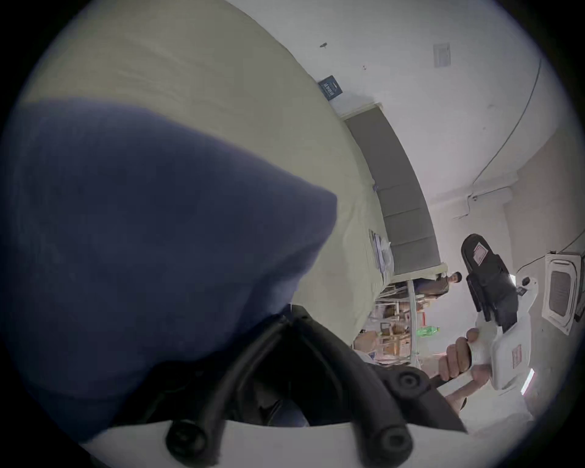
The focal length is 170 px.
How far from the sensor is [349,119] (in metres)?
1.014

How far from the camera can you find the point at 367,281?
416 millimetres

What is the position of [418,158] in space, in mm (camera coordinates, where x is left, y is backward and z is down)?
(-1639, -1720, -992)

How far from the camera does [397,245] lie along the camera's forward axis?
0.815 m

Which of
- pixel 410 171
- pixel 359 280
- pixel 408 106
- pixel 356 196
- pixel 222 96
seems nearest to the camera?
pixel 222 96

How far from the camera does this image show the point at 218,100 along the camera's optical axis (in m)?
0.113

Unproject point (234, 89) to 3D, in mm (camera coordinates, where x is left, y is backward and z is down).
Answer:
(62, -133, -154)

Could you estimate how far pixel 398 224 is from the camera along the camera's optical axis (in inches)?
32.32

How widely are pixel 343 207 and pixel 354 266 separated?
125 millimetres

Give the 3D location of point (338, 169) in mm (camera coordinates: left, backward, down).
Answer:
(-111, -395, -159)

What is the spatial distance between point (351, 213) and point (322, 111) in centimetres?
37.9

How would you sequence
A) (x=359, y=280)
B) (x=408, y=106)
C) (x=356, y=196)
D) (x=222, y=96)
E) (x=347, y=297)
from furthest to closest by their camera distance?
(x=408, y=106) → (x=356, y=196) → (x=359, y=280) → (x=347, y=297) → (x=222, y=96)

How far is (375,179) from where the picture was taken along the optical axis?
901mm

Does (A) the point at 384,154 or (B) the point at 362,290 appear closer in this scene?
(B) the point at 362,290

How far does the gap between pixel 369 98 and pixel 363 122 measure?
0.778ft

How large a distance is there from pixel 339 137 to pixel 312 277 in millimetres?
559

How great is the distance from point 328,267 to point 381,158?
3.128 ft

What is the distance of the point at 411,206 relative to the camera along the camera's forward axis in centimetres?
78.9

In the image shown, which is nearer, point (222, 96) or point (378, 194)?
point (222, 96)

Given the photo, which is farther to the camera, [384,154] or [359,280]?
[384,154]

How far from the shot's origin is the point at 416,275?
76.1 cm

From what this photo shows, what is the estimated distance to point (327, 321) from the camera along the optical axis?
21.0 cm

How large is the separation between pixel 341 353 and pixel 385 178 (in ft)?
3.389
